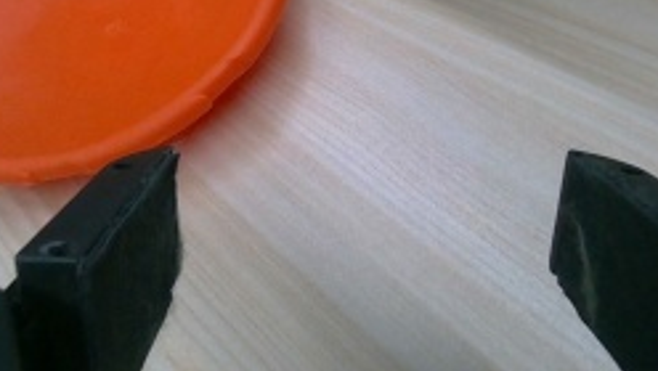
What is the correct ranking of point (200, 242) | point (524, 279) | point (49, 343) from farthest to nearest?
point (200, 242) > point (524, 279) > point (49, 343)

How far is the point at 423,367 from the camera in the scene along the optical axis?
142 mm

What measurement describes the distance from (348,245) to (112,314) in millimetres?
95

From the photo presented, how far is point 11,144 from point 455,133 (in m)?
0.142

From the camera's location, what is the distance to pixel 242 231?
16.8cm

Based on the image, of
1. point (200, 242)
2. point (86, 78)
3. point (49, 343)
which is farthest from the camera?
point (86, 78)

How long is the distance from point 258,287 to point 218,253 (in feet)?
0.054

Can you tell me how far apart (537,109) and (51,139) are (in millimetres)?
154

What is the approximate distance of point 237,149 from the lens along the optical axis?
183 mm

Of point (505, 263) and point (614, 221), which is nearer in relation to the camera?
point (614, 221)

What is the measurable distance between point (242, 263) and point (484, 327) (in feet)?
0.216

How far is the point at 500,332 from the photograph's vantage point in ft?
0.470

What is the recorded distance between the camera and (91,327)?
0.066m

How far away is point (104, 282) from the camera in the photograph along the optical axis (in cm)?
6.9

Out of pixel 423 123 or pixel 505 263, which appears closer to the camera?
pixel 505 263

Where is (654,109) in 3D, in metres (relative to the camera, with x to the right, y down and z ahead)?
(0.093, -0.022, 0.165)

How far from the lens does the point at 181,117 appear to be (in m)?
0.170

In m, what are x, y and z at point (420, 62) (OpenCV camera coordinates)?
(0.030, -0.041, 0.187)

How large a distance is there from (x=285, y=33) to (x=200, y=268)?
0.090m

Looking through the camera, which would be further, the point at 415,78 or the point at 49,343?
the point at 415,78

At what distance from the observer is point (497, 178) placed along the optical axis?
0.534ft

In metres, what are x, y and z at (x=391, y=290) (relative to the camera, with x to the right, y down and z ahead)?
(0.016, 0.027, 0.153)

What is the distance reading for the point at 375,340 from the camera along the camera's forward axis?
0.147 m
